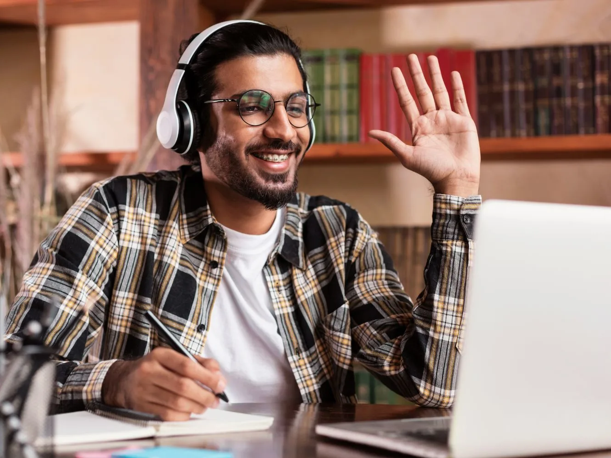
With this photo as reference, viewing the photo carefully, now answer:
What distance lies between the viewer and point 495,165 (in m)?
2.50

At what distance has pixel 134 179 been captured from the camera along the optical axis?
1.55m

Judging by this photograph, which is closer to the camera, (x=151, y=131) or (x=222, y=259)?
(x=222, y=259)

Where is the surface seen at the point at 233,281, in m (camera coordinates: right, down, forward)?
(-0.15, 0.11, 1.55)

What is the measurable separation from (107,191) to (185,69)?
0.98ft

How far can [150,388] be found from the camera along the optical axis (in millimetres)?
963

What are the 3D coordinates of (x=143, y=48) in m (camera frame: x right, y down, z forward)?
(-0.49, -0.55, 2.32)

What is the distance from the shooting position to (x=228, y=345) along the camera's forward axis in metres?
1.49

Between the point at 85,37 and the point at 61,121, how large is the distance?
32 cm

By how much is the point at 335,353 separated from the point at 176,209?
0.43m

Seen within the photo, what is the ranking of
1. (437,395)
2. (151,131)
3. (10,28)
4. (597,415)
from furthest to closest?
(10,28) > (151,131) > (437,395) > (597,415)

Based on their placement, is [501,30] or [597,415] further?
[501,30]

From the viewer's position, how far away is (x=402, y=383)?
4.56ft

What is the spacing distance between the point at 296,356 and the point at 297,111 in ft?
1.66

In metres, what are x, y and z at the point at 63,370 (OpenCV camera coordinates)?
(-0.38, 0.22, 1.20)

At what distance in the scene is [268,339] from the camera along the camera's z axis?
150 centimetres

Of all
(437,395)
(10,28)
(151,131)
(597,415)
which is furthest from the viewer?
(10,28)

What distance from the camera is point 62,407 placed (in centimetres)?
115

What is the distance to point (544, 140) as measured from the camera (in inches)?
86.9

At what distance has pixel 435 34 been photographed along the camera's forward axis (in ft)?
8.22

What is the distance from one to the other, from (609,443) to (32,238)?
6.46 feet

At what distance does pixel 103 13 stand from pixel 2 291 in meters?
2.11

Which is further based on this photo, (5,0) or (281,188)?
(5,0)
